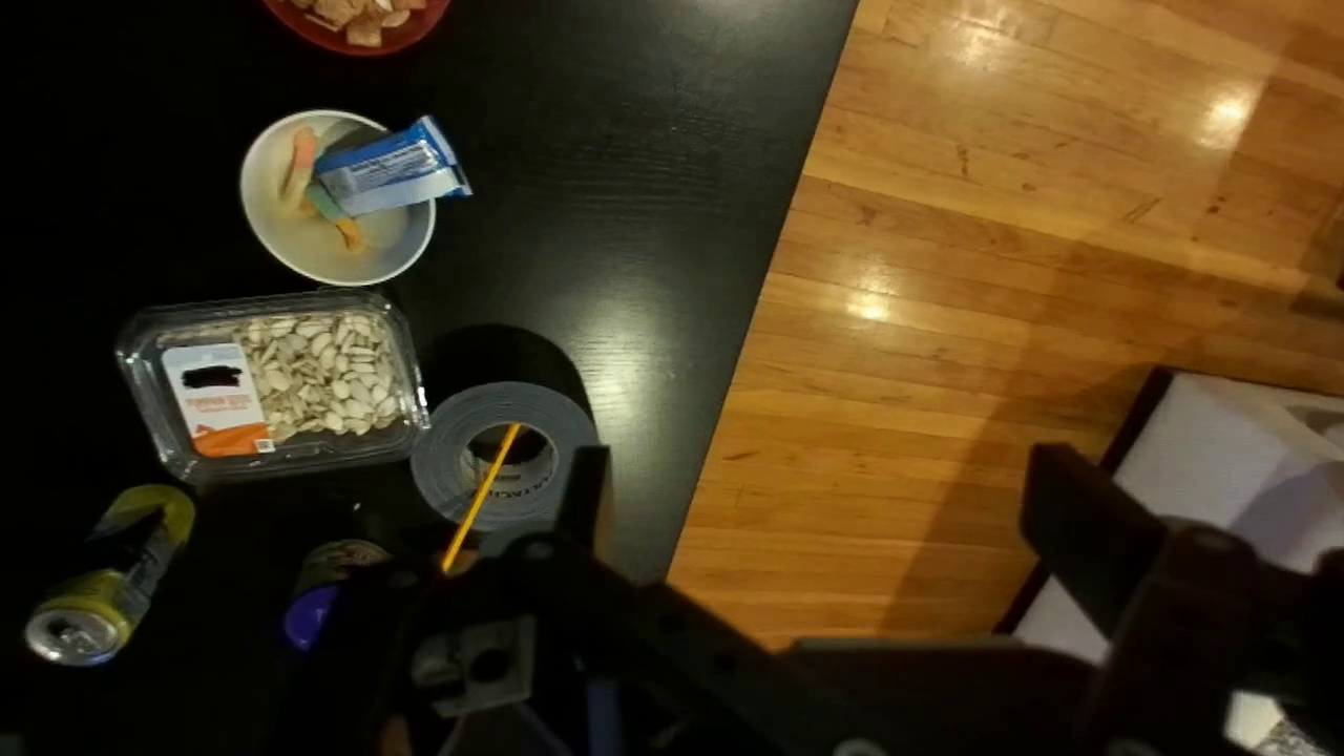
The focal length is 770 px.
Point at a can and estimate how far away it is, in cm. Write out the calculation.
Location: (86, 617)
Edge pixels: (78, 550), (150, 602)
Span in pixels = √((150 − 78)² + (602 − 550)²) = 89 px
Real span ≈ 6.5 cm
Distance from the camera = focal length × real span / span in pixels = 770 × 6.5 / 89 = 56.2 cm
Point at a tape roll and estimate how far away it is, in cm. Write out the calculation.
Location: (501, 374)
Edge pixels: (431, 419), (595, 444)
Span in pixels = √((595 − 431)² + (444 − 419)²) = 166 px
Real span ≈ 13.3 cm
Distance from the camera = focal length × real span / span in pixels = 770 × 13.3 / 166 = 61.7 cm
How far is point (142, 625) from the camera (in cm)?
69.8
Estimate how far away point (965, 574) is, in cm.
208.6
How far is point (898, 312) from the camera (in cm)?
161.1
